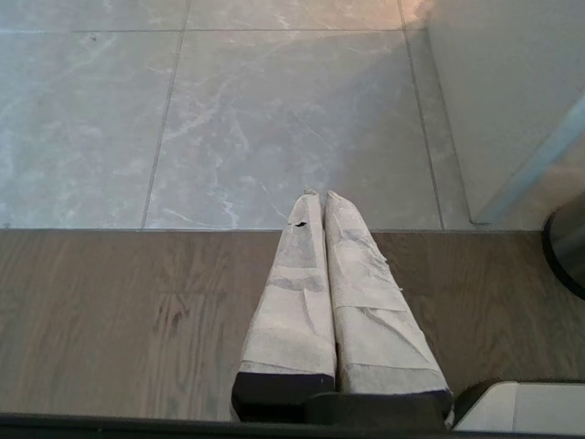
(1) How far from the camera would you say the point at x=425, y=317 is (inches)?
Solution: approx. 28.6 in
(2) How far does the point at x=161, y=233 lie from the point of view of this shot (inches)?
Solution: approx. 31.3 in
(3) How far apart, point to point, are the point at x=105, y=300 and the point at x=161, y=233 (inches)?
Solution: approx. 6.4 in
